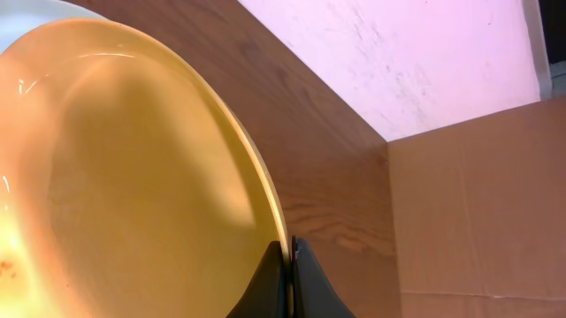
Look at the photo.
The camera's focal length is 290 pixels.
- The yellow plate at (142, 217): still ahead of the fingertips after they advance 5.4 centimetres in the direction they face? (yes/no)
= No
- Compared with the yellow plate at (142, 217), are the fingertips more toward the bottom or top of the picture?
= Bottom
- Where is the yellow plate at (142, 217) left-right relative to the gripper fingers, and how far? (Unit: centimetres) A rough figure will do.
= left by 6
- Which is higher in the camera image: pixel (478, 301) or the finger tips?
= The finger tips
